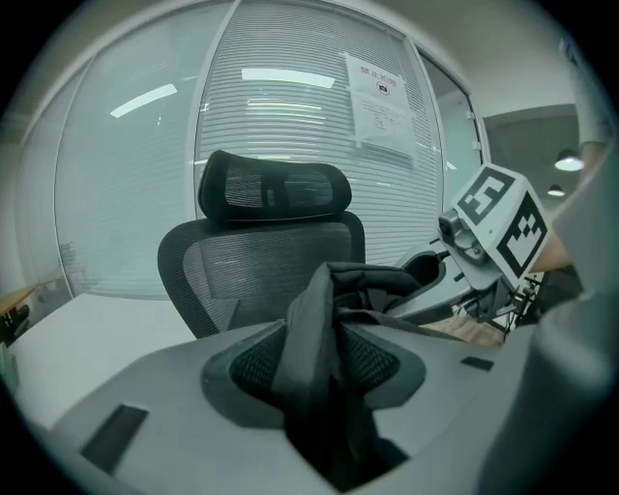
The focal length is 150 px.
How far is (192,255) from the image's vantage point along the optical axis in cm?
21.6

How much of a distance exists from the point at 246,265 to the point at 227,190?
0.480 feet

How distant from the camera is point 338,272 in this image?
13.2cm

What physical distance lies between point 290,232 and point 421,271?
26.2cm

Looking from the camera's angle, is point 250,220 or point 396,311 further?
point 250,220

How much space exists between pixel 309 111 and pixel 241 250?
1.577ft

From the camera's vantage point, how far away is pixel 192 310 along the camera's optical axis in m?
0.204

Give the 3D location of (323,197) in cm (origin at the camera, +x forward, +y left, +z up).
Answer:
(35.3, -3.5, 12.4)

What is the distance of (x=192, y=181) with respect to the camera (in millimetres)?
339

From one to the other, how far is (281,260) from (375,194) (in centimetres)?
41.0

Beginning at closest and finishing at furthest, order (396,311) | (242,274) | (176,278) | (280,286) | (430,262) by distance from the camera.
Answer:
(396,311) < (430,262) < (176,278) < (242,274) < (280,286)

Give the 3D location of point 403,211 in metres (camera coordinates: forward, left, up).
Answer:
(0.530, -0.388, 0.148)

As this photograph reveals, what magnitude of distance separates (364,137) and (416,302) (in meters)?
0.525

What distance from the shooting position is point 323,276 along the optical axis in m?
0.127

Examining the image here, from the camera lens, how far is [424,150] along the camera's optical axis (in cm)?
48.1

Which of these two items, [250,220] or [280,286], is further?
[280,286]

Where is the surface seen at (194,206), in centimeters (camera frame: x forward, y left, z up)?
(35.8, 33.8, 12.1)

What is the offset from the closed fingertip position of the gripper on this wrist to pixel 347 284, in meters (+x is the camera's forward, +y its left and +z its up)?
(0.022, -0.028, 0.018)

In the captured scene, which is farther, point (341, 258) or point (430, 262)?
point (341, 258)

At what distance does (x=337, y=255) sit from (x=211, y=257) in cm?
30.2

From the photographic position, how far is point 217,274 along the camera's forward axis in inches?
9.61

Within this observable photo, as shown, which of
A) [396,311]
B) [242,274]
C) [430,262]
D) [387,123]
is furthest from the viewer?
[387,123]

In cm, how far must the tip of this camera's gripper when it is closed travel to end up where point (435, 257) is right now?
15.2

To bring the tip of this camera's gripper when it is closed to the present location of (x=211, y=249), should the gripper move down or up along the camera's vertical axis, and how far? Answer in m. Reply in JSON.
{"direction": "up", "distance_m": 0.048}

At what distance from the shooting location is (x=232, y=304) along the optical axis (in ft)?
0.840

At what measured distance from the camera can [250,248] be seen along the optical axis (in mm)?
281

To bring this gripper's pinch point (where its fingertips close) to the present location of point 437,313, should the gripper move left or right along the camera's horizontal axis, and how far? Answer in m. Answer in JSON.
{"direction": "right", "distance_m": 0.109}
